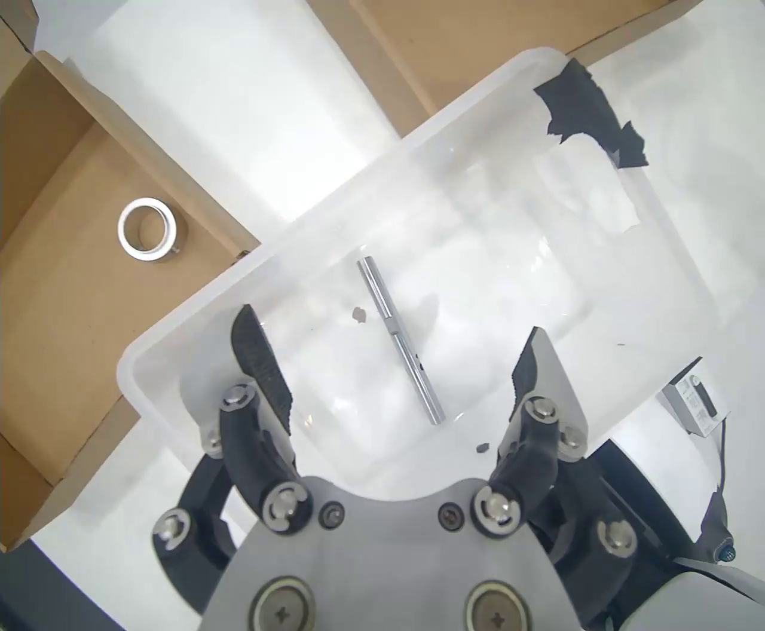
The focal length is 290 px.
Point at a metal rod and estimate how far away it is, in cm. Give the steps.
Pixel: (400, 341)
Opposite edges: (362, 257), (439, 423)
Apparent span = √((439 - 362)² + (423 - 257)²) = 183 px
True span ≈ 15.8 cm
Depth = focal length × true span / apparent span = 290 × 15.8 / 183 = 25.0 cm
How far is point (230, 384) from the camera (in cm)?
9.4
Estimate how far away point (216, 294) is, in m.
0.154
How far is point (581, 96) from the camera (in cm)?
14.6
